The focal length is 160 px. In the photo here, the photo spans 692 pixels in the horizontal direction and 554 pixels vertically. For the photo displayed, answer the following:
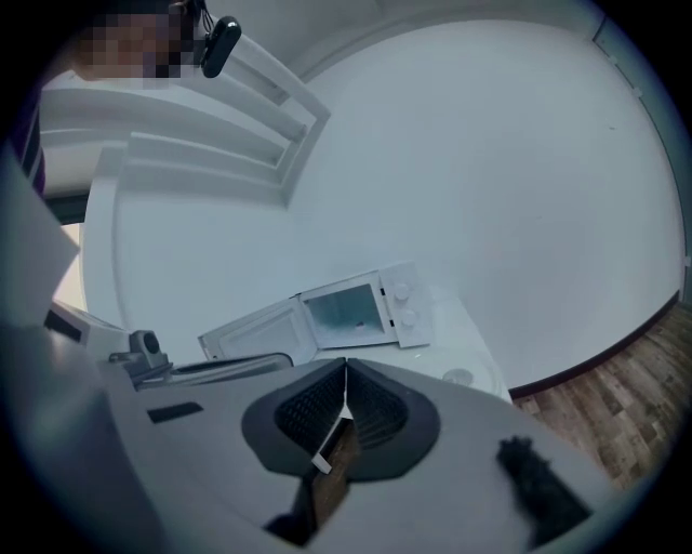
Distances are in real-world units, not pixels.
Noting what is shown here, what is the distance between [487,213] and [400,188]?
40.7 centimetres

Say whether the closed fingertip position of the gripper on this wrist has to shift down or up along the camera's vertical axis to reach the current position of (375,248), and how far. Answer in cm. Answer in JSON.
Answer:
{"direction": "up", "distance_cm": 19.7}

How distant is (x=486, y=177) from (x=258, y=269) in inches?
45.08

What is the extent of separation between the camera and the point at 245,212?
0.76 metres

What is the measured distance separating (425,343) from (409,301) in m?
0.14

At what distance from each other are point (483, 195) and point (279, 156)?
1.31 m

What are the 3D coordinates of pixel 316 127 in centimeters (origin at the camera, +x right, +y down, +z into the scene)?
(-20.5, -98.8, 84.4)

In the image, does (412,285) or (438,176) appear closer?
(412,285)

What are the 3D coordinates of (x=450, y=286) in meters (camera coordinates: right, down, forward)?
(0.467, 0.042, 0.669)

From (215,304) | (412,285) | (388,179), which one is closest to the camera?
(412,285)

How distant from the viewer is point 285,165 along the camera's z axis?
99.4 cm

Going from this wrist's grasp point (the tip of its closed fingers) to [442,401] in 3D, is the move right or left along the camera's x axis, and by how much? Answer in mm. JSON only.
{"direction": "right", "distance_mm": 46}

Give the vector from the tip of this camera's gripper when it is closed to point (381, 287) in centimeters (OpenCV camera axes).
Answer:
(10.6, -2.3, 36.7)

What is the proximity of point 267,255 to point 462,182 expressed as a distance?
39.83 inches

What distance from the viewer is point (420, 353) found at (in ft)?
1.35

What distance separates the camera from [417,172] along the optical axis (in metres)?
0.65

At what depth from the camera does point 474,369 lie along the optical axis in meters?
0.27

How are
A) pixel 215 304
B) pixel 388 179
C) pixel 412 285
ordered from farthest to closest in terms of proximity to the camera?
pixel 388 179, pixel 215 304, pixel 412 285

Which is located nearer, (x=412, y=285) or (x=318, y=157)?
(x=412, y=285)

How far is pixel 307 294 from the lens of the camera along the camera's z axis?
1.930 feet

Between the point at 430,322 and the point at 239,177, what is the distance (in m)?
1.16

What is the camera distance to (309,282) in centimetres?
103.0

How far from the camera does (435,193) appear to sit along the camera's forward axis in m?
0.64

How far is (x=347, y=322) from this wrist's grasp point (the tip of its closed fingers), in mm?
635

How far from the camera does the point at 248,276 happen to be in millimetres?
698

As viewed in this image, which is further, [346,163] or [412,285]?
[346,163]

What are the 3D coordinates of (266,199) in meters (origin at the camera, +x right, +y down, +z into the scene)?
(-0.503, -0.481, 0.901)
